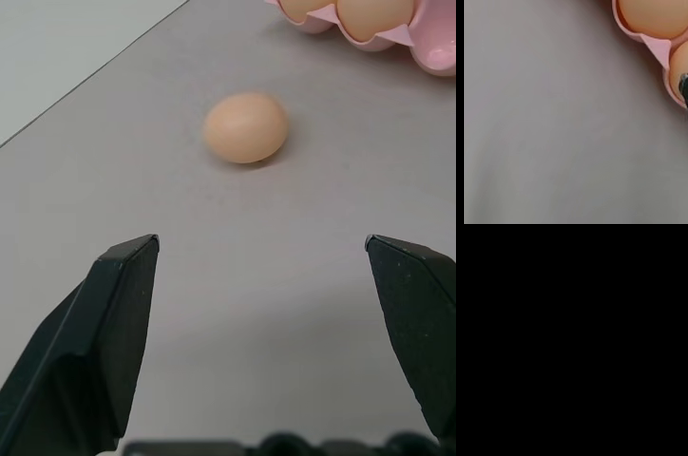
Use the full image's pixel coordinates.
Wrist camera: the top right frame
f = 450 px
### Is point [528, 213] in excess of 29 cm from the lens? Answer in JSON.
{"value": false}

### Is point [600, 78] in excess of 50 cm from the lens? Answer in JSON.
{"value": false}

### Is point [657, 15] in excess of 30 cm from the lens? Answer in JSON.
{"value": false}

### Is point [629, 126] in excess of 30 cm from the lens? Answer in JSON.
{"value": false}

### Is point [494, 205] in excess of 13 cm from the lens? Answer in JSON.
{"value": true}

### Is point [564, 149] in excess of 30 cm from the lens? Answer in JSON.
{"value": false}

